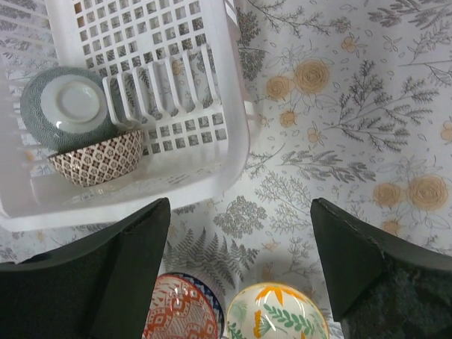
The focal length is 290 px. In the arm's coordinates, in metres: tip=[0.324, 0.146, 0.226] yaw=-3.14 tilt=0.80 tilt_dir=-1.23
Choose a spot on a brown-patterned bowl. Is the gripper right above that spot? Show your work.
Brown-patterned bowl: pixel (98, 160)
Spot straight below the gripper: (300, 156)
Gap right in the picture ≈ -0.207 m
Gap up in the picture ≈ -0.001 m
Picture right, in the arm's axes = (cos(yaw), sin(yaw)) = (cos(-3.14), sin(-3.14)) = (-1.000, -0.002)
Picture up, in the arm's axes = (-sin(yaw), cos(yaw)) = (0.002, -1.000)
Move = gap right × picture right + gap up × picture up = -0.207 × (-1.000, -0.002) + (-0.001) × (0.002, -1.000) = (0.207, 0.001) m
New position = tip + move = (0.324, 0.146) + (0.207, 0.001) = (0.531, 0.147) m
Distance to move = √(0.207² + 0.001²) = 0.207 m
Lined up (within 0.02 m)? 0.207 ≥ 0.02, so no
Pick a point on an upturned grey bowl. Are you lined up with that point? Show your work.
Upturned grey bowl: pixel (71, 107)
Spot straight below the gripper: (300, 156)
Gap right in the picture ≈ -0.253 m
Gap up in the picture ≈ 0.059 m
Picture right, in the arm's axes = (cos(yaw), sin(yaw)) = (cos(-3.14), sin(-3.14)) = (-1.000, -0.002)
Picture up, in the arm's axes = (-sin(yaw), cos(yaw)) = (0.002, -1.000)
Move = gap right × picture right + gap up × picture up = -0.253 × (-1.000, -0.002) + 0.059 × (0.002, -1.000) = (0.253, -0.058) m
New position = tip + move = (0.324, 0.146) + (0.253, -0.058) = (0.577, 0.088) m
Distance to move = √(0.253² + (-0.058)²) = 0.260 m
Lined up (within 0.02 m)? 0.260 ≥ 0.02, so no
